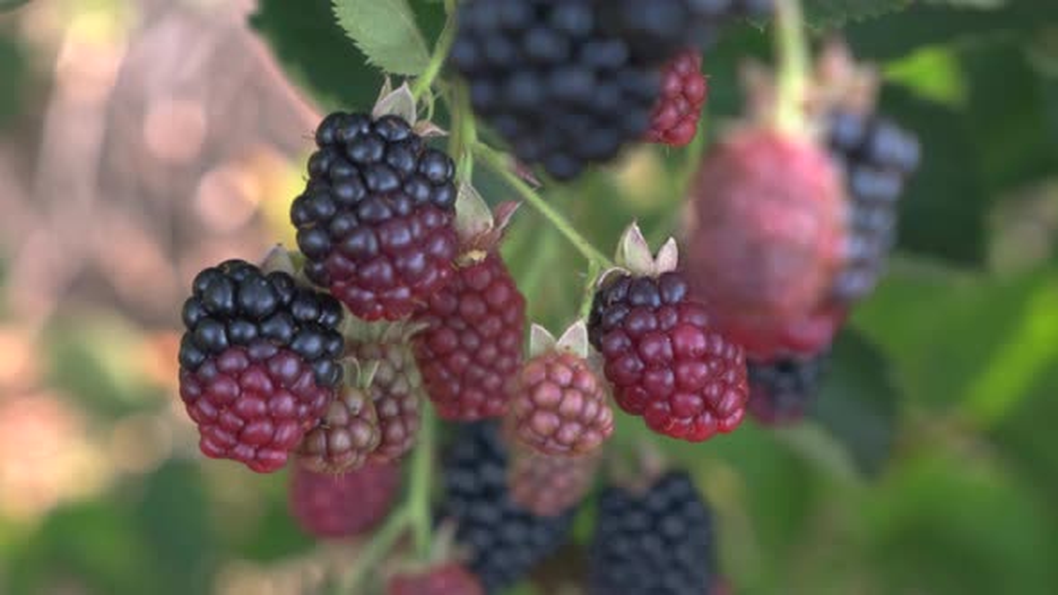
**Question:** Tell me how far it is between the calyx of berry at (479, 223) and the green stem at (422, 486). (Unit: inches) Round it.
**Answer:** 3 in

**Question:** Tell me how far it is between the blackberry at (257, 362) and the unripe red blackberry at (764, 233). (Unit: inches) Round it.
**Answer:** 3 in

**Question:** Tell me how far it is between the spot at (1021, 310) and the spot at (406, 60). (Unit: inches) Round it.
**Answer:** 8 in

**Question:** What's the distance to the spot at (1021, 310) from the camera position in inches? Round it.
**Answer:** 17 in

**Question:** In terms of depth, which comes first from the camera: the blackberry at (257, 362) or the unripe red blackberry at (764, 233)?
**Answer:** the unripe red blackberry

